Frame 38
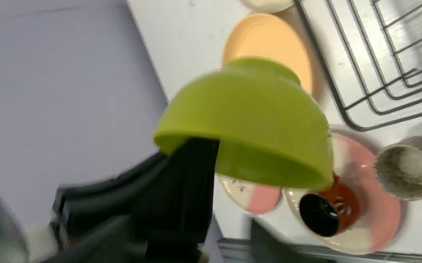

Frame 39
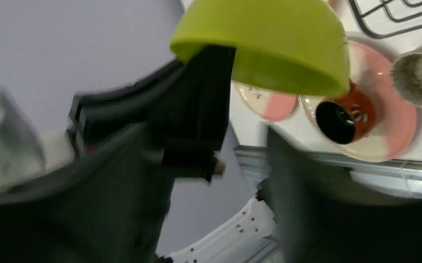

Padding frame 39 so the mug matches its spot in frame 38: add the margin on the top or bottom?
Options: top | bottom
top
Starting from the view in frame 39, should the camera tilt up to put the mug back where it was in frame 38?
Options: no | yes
yes
